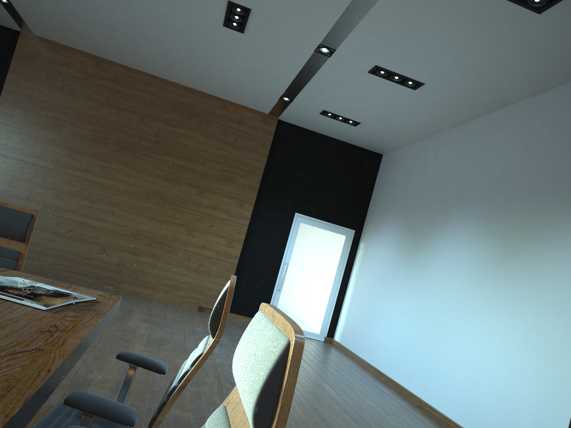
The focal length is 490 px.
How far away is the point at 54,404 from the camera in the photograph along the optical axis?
78.6 inches

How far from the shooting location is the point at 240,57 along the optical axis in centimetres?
661

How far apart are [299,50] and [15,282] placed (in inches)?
184

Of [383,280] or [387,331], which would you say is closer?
[387,331]

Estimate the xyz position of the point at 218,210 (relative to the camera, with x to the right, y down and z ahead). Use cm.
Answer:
(-118, -47, 869)

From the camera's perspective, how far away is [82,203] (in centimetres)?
822

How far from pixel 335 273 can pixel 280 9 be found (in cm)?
527

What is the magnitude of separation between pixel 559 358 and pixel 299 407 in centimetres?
224

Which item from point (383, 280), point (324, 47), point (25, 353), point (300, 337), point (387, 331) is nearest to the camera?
point (300, 337)

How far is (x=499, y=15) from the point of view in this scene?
416 centimetres

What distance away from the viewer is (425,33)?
15.6 ft

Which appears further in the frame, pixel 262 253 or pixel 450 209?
pixel 262 253

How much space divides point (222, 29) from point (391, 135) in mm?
3428

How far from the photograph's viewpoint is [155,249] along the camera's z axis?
8.47 metres

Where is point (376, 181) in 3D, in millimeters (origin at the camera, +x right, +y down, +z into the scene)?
(1729, -1052, 9370)

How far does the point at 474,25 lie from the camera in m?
4.40

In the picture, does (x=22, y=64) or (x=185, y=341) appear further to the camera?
(x=22, y=64)

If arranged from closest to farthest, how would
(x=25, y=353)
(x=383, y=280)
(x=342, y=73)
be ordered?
1. (x=25, y=353)
2. (x=342, y=73)
3. (x=383, y=280)

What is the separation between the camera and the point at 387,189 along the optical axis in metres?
8.74

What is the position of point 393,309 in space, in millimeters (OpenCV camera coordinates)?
(1580, 1058, 7231)

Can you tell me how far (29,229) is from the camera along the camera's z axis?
9.97 feet

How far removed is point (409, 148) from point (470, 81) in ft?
9.29

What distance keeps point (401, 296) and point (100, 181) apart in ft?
17.2
